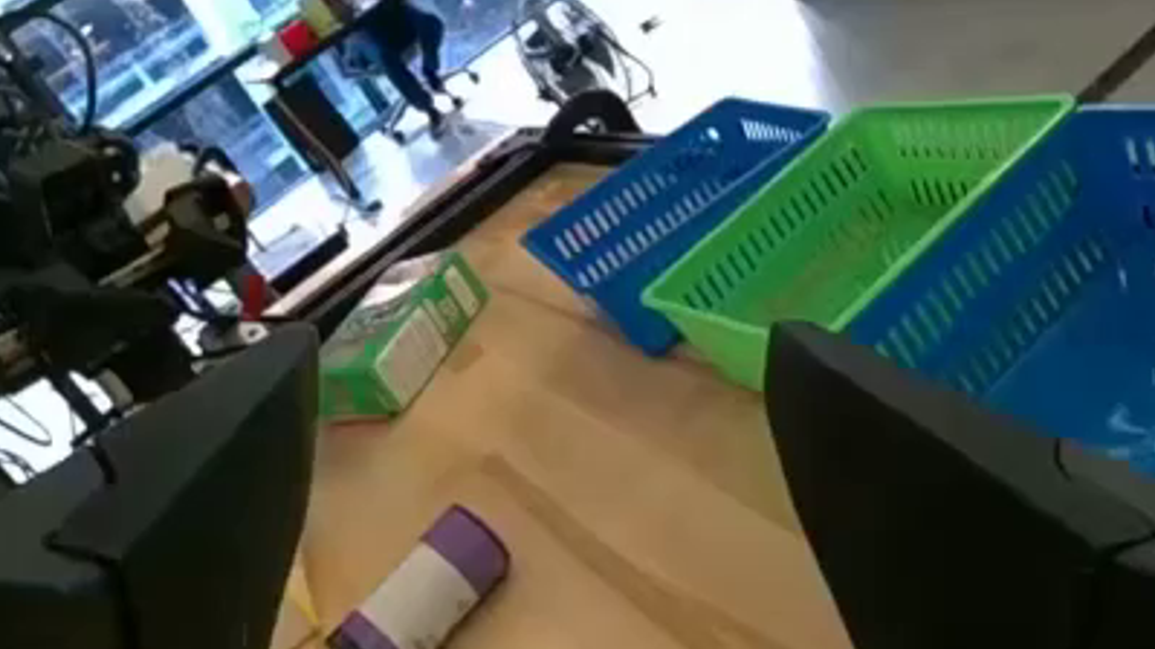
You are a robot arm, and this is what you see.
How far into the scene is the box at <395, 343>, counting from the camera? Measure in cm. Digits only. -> 57.3
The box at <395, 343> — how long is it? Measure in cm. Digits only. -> 13.6
